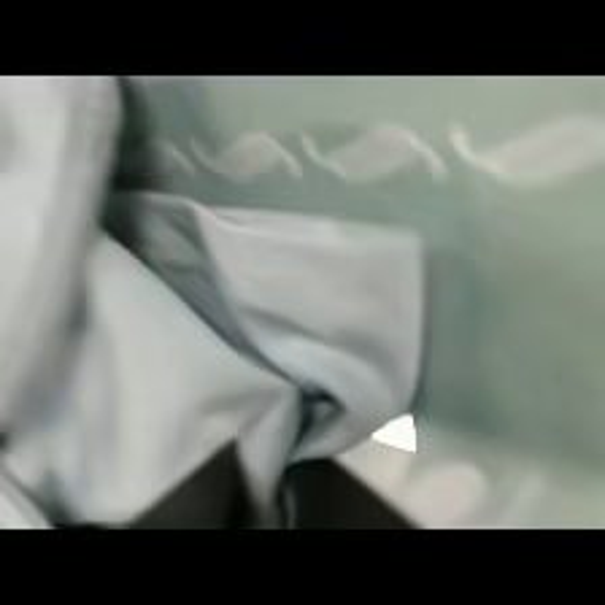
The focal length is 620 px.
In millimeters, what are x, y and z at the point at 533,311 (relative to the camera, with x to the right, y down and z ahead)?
(61, -5, 140)

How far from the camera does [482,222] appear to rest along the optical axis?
0.138 meters

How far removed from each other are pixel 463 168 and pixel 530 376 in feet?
0.169

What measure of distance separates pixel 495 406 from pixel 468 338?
19 millimetres

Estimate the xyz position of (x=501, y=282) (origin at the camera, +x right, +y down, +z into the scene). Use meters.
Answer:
(0.054, -0.012, 0.142)

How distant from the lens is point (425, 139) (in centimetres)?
13.9

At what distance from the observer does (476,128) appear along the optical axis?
0.455 feet

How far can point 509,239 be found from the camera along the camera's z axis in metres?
0.136

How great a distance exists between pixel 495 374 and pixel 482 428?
0.66 inches

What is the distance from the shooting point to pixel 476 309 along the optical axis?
0.148 m

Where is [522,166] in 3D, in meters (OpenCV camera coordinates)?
(0.057, -0.037, 0.136)

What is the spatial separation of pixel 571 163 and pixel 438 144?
0.089ft

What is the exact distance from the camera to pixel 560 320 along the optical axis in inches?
5.45

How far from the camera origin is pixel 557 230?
137mm

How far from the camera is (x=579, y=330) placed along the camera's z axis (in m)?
0.141

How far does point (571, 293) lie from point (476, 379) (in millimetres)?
30

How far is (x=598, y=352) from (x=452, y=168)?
5.3 cm

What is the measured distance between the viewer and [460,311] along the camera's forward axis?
0.150 meters
